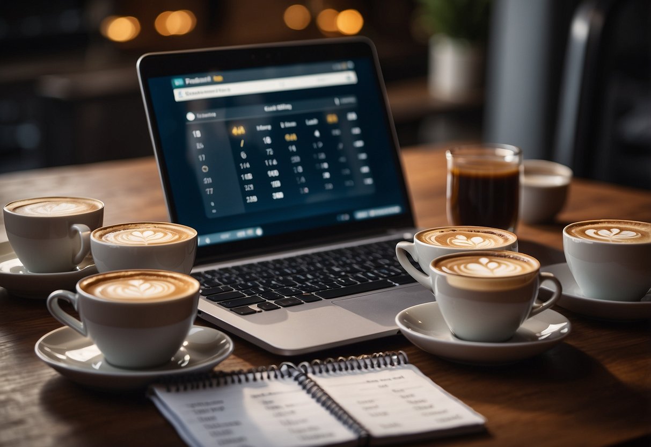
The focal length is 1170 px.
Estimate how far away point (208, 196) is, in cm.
114.3
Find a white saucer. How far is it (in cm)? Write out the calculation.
Pixel: (112, 376)
Edge pixels: (43, 361), (231, 351)
Apparent size = sqrt((231 - 43)^2 + (361 - 351)^2) = 188 px
Actual size ≈ 14.0 cm
Depth = focal length * actual size / apparent size = 1170 * 14.0 / 188 = 87.1 cm
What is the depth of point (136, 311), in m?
0.830
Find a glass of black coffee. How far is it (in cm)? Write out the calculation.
Pixel: (483, 185)
Edge pixels: (483, 225), (484, 144)
Apparent size = sqrt((484 - 483)^2 + (225 - 144)^2) = 81 px
Actual size ≈ 8.6 cm
Depth = focal length * actual size / apparent size = 1170 * 8.6 / 81 = 124.2 cm
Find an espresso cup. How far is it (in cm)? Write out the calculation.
Pixel: (132, 314)
Edge pixels: (50, 311), (195, 317)
Apparent size = sqrt((195 - 50)^2 + (317 - 311)^2) = 145 px
Actual size ≈ 10.5 cm
Depth = focal length * actual size / apparent size = 1170 * 10.5 / 145 = 84.7 cm
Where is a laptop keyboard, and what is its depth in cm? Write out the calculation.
Pixel: (303, 278)
Edge pixels: (202, 294), (416, 265)
Apparent size = sqrt((416 - 202)^2 + (294 - 265)^2) = 216 px
Actual size ≈ 19.7 cm
Depth = focal length * actual size / apparent size = 1170 * 19.7 / 216 = 106.7 cm
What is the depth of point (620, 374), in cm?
89.3
